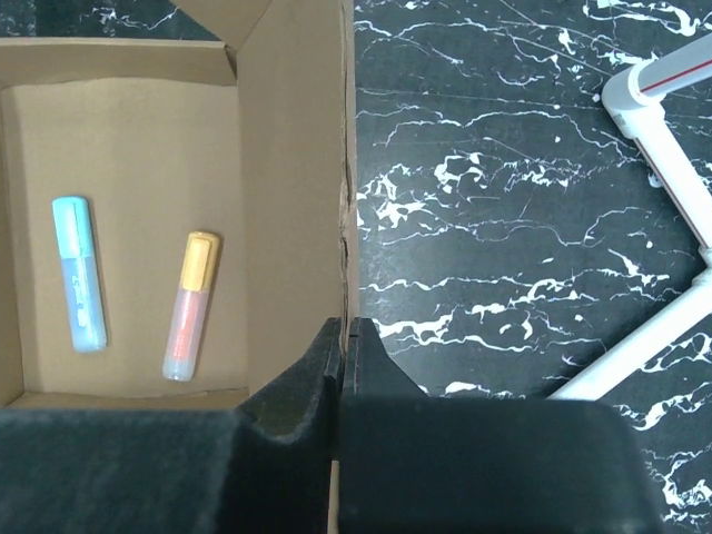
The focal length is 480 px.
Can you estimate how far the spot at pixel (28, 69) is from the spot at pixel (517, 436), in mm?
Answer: 410
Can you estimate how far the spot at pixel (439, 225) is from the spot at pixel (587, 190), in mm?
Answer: 134
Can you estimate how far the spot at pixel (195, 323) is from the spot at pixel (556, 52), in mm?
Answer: 364
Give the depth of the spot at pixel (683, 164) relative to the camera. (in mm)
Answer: 384
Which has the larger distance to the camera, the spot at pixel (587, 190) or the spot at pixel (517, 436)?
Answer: spot at pixel (587, 190)
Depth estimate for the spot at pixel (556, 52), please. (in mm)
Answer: 395
